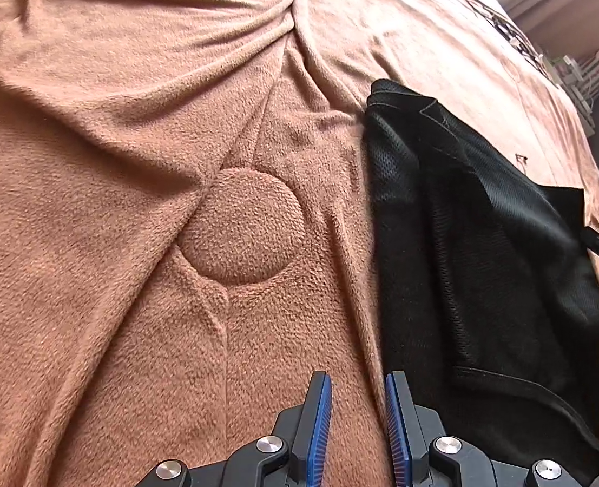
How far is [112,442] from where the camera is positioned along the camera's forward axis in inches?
3.47

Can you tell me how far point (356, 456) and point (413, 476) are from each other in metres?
0.07

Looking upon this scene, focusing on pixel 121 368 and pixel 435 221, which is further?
pixel 435 221

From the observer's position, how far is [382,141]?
19.0 centimetres

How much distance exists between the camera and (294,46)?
211 millimetres

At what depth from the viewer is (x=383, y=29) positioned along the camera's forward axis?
0.905 ft

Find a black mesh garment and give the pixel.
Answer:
[482, 287]

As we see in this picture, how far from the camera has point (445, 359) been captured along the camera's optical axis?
5.61 inches

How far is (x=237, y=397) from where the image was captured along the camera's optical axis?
11.5 centimetres

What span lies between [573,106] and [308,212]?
79.1cm

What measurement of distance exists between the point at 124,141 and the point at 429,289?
0.16 meters

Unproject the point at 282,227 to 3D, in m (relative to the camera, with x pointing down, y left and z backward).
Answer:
(-0.007, 0.008, -0.150)

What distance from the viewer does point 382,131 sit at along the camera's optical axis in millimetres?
193

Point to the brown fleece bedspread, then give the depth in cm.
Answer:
[136, 188], 12.7 cm

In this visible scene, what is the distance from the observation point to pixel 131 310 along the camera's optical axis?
112mm

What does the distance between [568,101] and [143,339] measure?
0.87 metres

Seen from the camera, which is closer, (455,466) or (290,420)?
(455,466)

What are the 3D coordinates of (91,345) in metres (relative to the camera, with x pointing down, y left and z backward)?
(0.030, 0.071, -0.092)

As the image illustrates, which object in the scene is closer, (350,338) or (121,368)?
(121,368)
